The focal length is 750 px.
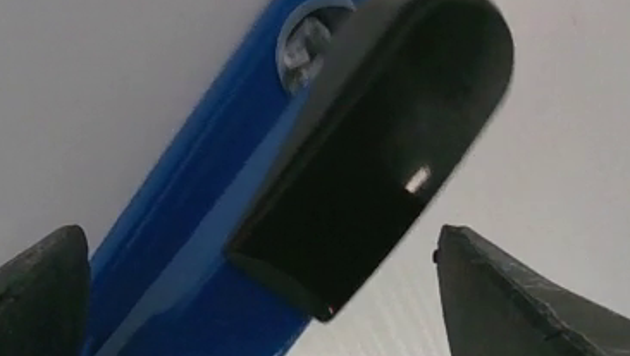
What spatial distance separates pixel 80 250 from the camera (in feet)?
0.446

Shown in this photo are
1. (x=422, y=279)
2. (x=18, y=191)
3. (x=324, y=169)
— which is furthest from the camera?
(x=422, y=279)

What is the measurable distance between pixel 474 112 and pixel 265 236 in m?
0.041

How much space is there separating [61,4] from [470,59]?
84 mm

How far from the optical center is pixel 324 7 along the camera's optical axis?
17.2 centimetres

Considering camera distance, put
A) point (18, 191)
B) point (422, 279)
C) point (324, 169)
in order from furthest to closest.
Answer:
1. point (422, 279)
2. point (18, 191)
3. point (324, 169)

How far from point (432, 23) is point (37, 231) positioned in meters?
0.093

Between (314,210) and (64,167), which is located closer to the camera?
(314,210)

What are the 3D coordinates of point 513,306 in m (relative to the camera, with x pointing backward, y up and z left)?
(-0.105, -0.018, -0.027)

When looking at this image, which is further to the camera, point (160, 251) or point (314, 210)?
point (160, 251)

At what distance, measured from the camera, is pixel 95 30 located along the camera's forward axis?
15.5 centimetres

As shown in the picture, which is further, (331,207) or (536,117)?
(536,117)

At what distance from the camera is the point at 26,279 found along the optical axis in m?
0.110

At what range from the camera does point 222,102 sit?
165mm

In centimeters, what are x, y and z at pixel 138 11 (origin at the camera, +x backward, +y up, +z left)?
(-15.8, 3.6, 3.8)

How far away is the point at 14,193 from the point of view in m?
0.152

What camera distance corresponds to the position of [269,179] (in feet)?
0.413

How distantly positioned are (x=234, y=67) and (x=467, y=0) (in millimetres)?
60

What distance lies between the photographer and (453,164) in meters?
0.128

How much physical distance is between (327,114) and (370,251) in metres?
0.025

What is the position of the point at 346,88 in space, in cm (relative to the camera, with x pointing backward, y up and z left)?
(-12.4, 1.5, -0.5)

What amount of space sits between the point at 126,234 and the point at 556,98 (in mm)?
125

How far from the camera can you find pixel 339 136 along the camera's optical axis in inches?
4.82
